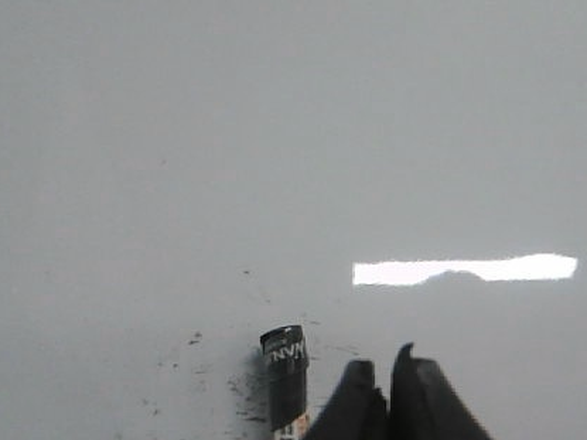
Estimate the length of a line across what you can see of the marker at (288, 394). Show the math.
Real size ≈ 1.7 cm
Edge pixels: (269, 396), (305, 393)
Size in pixels = √((305 − 269)² + (396 − 393)²) = 36 px
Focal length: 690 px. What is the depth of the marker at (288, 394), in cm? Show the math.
Distance = focal length × real size ÷ size in pixels = 690 × 1.7 ÷ 36 = 32.6 cm
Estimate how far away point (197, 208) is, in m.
0.352
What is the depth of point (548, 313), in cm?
37.3
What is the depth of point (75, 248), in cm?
34.3
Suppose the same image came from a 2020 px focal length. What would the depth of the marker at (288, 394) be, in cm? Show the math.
Distance = focal length × real size ÷ size in pixels = 2020 × 1.7 ÷ 36 = 95.4 cm
